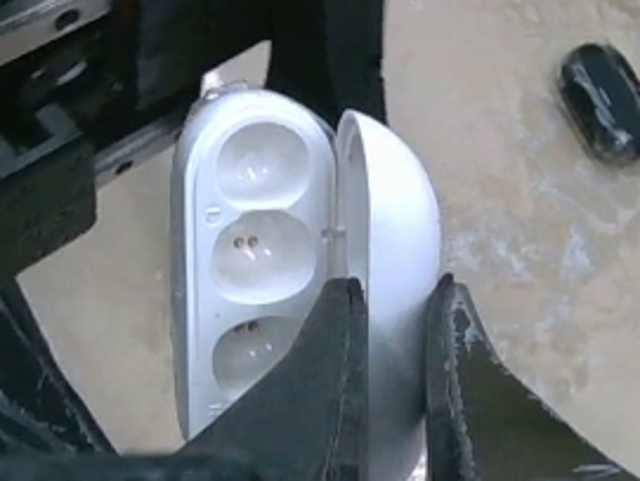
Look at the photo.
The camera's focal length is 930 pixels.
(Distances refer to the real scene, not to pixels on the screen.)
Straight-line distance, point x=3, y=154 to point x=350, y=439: 147mm.
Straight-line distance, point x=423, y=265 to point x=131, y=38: 94mm.
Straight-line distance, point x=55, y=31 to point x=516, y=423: 139mm.
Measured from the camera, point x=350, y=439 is 86mm away.
